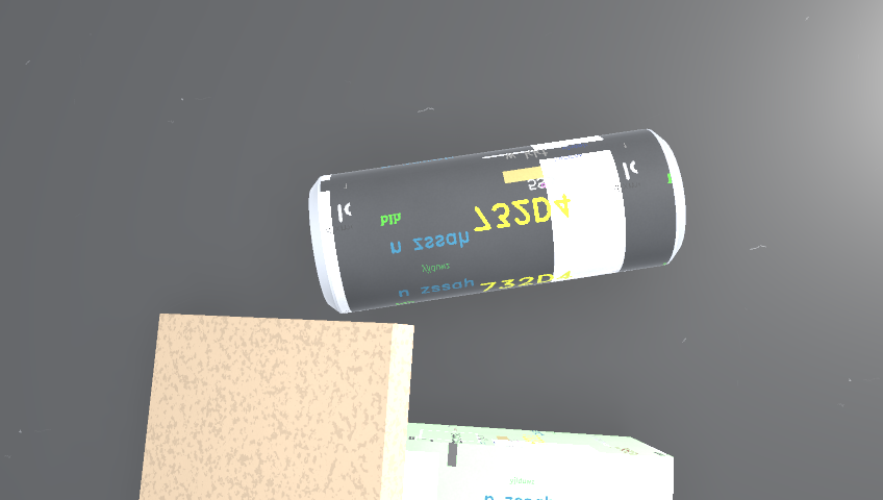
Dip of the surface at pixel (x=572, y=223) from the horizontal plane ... 20°
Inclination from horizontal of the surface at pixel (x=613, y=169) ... 19°
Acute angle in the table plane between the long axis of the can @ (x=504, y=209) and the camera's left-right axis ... 9°
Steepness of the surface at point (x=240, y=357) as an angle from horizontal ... 36°
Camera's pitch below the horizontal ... 83°
